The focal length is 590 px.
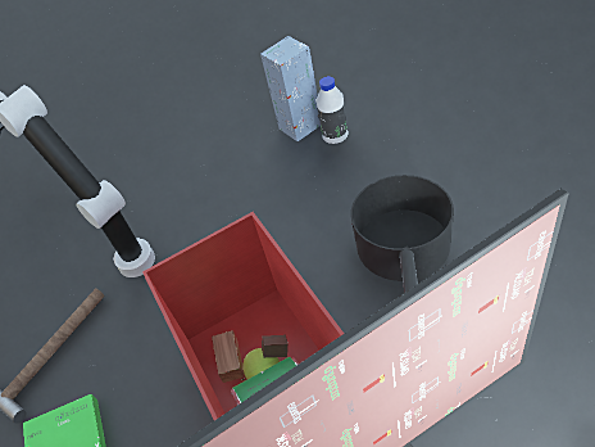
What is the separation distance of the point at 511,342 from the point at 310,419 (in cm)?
29.2

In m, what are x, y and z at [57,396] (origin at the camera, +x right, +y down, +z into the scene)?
(-0.442, 0.319, 1.031)

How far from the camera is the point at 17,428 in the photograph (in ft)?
3.282

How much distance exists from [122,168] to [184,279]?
1.845 feet

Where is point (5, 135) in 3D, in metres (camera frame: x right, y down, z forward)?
(-0.831, -0.252, 1.593)

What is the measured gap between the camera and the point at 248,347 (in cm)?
103.5

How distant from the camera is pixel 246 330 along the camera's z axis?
1057 mm

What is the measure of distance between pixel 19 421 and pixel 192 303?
0.391 metres

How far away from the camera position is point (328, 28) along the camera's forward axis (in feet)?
5.317

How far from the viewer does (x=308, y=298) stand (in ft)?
2.810

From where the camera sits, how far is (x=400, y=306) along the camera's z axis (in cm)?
50.7

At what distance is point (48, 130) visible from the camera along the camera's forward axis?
992 mm

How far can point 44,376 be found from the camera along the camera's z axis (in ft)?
3.481

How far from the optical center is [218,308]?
1050mm

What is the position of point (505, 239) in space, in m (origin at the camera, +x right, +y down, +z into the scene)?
(0.177, 0.014, 0.542)
